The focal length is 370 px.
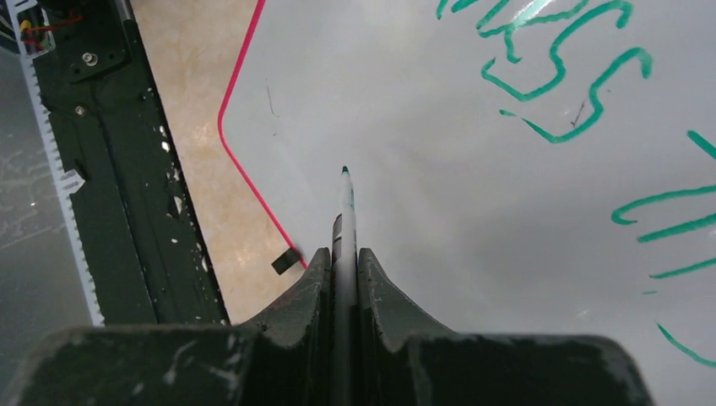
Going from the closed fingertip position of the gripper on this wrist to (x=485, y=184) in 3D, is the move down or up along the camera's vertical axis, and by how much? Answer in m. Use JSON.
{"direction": "up", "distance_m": 0.031}

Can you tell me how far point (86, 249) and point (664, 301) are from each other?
45.1cm

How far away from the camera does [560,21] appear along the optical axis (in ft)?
0.441

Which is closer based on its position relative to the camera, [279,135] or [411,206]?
[411,206]

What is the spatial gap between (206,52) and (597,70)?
1.175ft

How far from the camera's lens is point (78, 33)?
0.379 m

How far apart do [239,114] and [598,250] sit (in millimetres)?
261

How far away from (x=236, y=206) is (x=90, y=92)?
20.2 cm

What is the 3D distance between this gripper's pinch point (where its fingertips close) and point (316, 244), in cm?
15.1

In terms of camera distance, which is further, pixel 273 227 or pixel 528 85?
pixel 273 227

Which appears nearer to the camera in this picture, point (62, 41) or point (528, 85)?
point (528, 85)

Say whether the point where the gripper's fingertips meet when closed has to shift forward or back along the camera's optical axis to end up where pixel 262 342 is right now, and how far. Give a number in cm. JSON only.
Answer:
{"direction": "back", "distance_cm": 11.6}

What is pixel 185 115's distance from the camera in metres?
0.368

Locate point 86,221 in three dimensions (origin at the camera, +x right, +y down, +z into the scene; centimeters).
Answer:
(-27.5, 1.6, 36.5)

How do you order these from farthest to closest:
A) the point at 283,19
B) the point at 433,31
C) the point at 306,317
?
the point at 283,19, the point at 433,31, the point at 306,317

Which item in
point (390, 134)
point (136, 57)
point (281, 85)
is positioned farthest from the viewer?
point (136, 57)

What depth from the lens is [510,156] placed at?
0.164m

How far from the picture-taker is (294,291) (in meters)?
0.093

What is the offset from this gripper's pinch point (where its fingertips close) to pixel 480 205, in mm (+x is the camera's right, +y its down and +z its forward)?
(65, -21, 33)

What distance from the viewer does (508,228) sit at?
176 millimetres

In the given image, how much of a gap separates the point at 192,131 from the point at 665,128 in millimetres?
368

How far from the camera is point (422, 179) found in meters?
0.201

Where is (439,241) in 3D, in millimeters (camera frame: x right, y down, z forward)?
(46, 20, 209)

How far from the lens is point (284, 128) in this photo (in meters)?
0.266

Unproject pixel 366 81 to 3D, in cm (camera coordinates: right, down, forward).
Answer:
(0.5, -6.9, 20.3)

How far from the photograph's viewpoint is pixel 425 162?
19.5 cm

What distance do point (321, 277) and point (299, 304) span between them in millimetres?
19
